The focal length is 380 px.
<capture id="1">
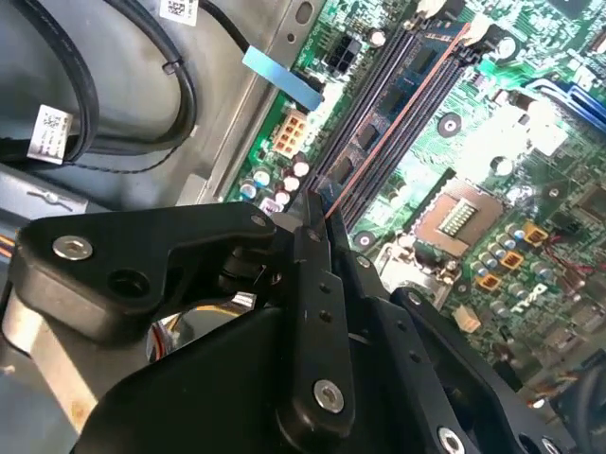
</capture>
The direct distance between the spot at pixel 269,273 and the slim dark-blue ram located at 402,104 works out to 7.9 cm.
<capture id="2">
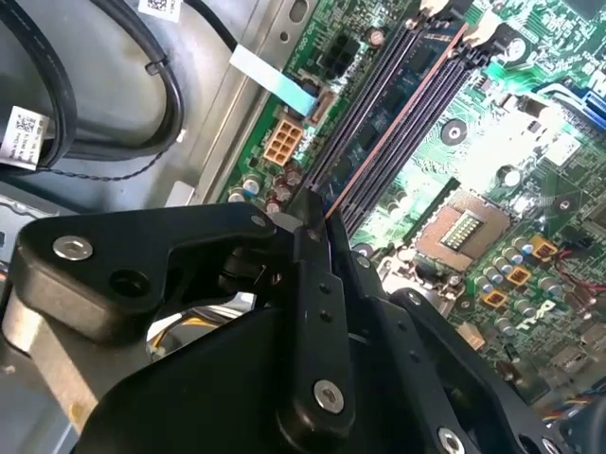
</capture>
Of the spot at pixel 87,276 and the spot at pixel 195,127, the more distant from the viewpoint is the spot at pixel 195,127.
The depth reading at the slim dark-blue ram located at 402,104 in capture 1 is 13.6 cm.
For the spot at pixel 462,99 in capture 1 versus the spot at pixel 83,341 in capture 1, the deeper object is the spot at pixel 462,99 in capture 1.
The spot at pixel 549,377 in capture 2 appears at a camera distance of 23.9 cm.
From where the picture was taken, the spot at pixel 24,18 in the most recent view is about 13.6 cm away.
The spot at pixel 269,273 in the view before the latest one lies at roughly 11.1 cm from the camera.
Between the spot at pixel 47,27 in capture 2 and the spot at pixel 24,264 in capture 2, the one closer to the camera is the spot at pixel 24,264 in capture 2.
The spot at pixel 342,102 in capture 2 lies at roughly 16.1 cm from the camera.
